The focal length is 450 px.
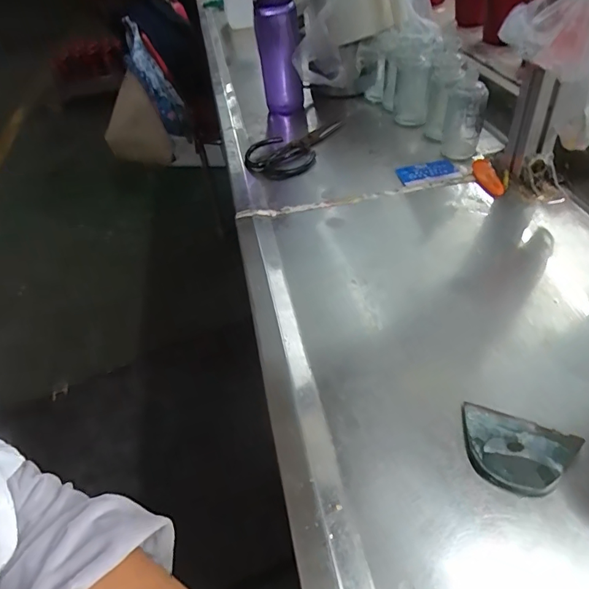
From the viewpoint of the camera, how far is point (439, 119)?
706 millimetres

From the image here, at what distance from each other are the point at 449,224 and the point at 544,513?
0.369m

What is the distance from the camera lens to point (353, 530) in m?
0.309

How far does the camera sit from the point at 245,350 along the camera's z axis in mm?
1149

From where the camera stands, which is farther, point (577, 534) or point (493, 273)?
point (493, 273)

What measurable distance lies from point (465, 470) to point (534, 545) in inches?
2.33

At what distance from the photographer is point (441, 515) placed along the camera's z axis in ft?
1.021

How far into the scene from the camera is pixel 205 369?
3.747 feet

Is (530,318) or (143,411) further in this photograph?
(143,411)

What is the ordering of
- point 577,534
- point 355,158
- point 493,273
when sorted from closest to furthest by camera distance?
point 577,534 < point 493,273 < point 355,158

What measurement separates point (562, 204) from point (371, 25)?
464 millimetres

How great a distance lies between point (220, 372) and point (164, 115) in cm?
77.9

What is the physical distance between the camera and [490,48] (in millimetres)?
930

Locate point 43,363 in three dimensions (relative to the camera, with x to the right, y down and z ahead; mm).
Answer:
(-925, 255, 1657)

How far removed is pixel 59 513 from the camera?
0.906ft

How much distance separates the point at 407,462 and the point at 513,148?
0.461 meters

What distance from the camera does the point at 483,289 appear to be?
1.991ft

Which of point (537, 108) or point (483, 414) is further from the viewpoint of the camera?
point (537, 108)

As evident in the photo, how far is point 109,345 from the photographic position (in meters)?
1.687

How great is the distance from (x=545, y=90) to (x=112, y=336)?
1568 millimetres

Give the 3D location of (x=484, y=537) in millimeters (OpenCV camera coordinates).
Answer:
(126, 161, 297)

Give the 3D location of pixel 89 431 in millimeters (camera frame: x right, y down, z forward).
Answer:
(-531, 355, 1163)

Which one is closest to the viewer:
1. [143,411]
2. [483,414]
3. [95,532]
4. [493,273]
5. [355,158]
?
[95,532]
